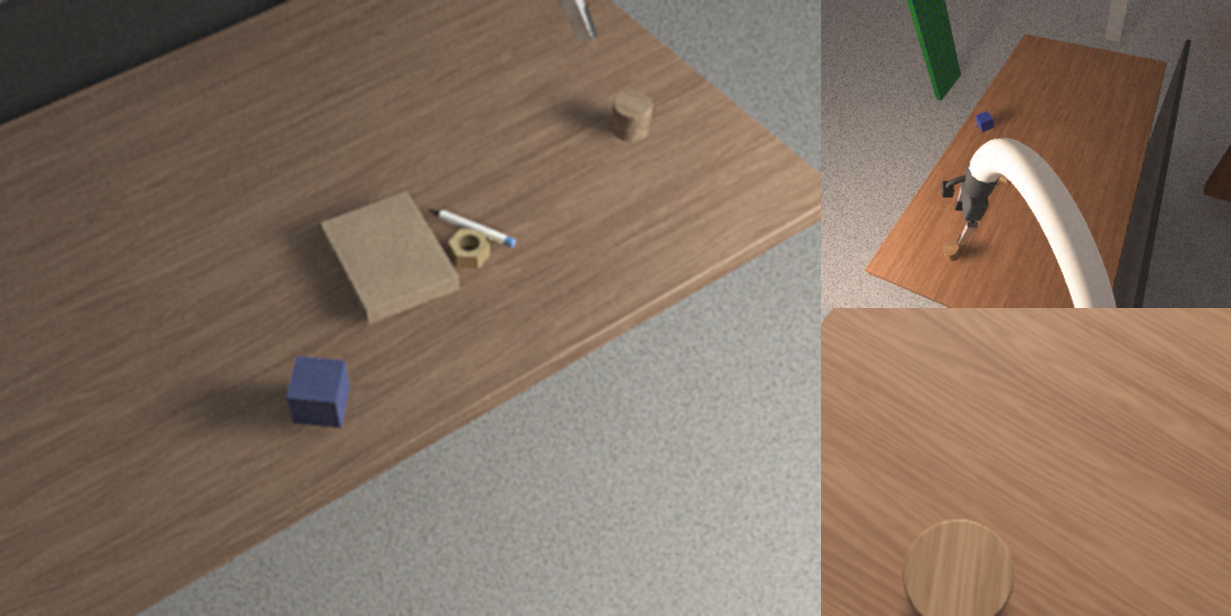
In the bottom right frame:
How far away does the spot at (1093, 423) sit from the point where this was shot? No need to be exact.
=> 347 mm
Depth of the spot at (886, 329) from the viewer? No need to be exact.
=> 353 mm
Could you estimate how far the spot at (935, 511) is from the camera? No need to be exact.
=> 326 mm
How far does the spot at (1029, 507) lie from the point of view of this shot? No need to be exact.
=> 331 mm
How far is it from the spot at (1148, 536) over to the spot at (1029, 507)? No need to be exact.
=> 56 mm
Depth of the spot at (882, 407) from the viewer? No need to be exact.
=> 340 mm
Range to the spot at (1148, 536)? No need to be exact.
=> 332 mm
